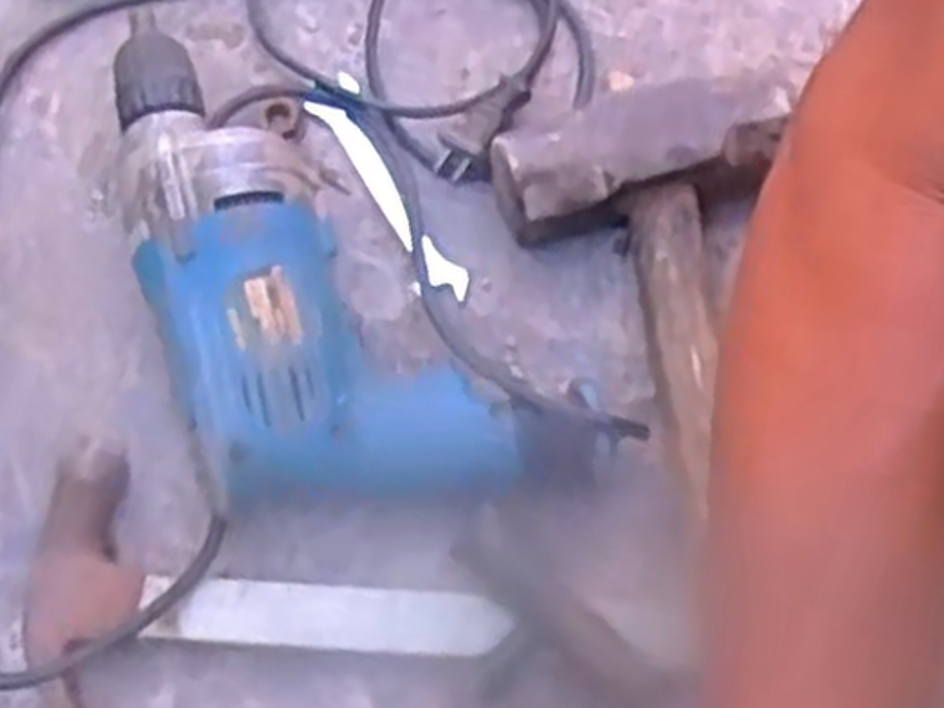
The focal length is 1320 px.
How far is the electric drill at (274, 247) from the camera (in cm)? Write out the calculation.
Opposite edges: (131, 30), (510, 483)
Real size: about 26.8 cm
Size in pixels = sqrt((510 - 131)^2 + (483 - 30)^2) = 591 px
Depth = focal length * real size / size in pixels = 1320 * 26.8 / 591 = 59.9 cm
